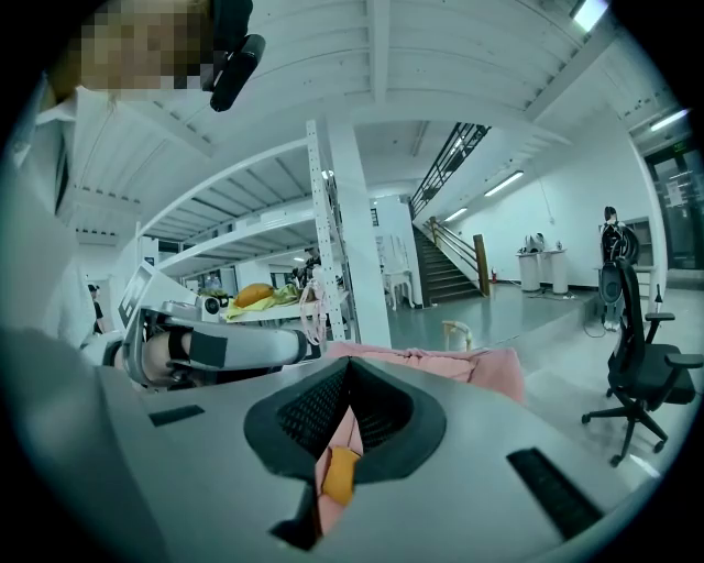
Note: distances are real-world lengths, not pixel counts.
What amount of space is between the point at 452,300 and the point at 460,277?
68.7 centimetres

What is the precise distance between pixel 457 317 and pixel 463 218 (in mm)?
3433

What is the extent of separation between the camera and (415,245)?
120.41 inches

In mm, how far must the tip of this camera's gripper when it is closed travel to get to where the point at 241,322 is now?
850

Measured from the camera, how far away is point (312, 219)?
710 mm

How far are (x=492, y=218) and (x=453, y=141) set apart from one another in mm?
2061

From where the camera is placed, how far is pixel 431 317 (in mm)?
2505

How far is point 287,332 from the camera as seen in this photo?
0.329 feet

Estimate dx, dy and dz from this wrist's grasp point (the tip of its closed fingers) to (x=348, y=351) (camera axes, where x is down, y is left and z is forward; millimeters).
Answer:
(224, 11, 495)

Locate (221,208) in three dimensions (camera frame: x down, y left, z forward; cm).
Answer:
(-59.0, 109.9, 111.4)

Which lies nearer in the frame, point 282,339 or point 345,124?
point 282,339

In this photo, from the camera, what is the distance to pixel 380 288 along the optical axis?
111.9cm

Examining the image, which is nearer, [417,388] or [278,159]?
[417,388]

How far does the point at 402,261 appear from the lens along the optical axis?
3284mm

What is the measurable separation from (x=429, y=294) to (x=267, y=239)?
3.00 metres

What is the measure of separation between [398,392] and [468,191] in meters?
5.06

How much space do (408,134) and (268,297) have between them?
14.793ft

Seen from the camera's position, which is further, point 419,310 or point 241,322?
point 419,310

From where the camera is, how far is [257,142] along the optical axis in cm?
132.0

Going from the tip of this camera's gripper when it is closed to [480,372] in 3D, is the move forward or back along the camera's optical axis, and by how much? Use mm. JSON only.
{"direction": "forward", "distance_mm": 243}

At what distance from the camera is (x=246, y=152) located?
4.548 ft

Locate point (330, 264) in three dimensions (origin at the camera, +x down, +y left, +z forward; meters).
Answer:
(-0.060, 0.094, 0.692)

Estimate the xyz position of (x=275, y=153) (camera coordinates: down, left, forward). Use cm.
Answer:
(-66.3, 40.9, 70.7)

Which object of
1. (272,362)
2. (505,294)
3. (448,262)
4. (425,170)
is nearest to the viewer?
(272,362)

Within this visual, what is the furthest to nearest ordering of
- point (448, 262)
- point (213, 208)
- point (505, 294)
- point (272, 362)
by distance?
point (448, 262), point (505, 294), point (213, 208), point (272, 362)

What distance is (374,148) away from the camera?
364.8cm

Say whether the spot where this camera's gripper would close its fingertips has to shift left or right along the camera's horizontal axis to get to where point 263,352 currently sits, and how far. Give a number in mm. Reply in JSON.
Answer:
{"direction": "left", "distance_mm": 48}
